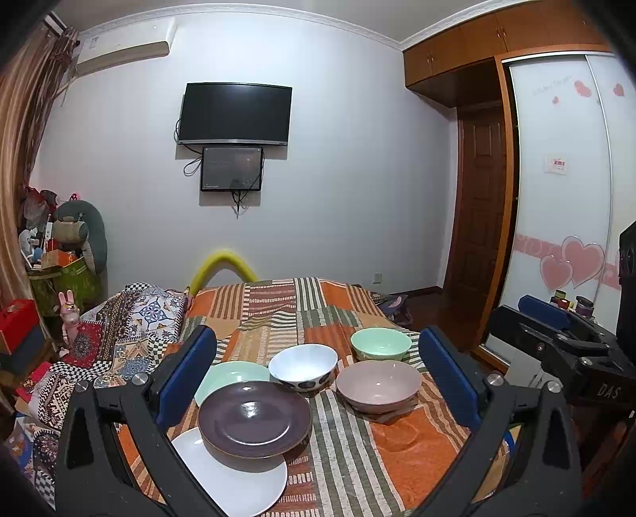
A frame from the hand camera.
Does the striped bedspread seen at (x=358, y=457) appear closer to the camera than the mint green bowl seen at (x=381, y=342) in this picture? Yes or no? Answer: Yes
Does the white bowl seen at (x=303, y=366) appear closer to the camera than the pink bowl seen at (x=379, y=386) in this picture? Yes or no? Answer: No
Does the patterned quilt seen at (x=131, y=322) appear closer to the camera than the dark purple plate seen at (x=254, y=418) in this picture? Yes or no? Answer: No
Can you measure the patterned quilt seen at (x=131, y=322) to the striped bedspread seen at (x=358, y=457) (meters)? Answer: Around 0.797 meters
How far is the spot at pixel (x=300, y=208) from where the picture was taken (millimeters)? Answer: Around 1718 millimeters
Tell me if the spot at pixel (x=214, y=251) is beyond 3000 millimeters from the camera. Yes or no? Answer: No
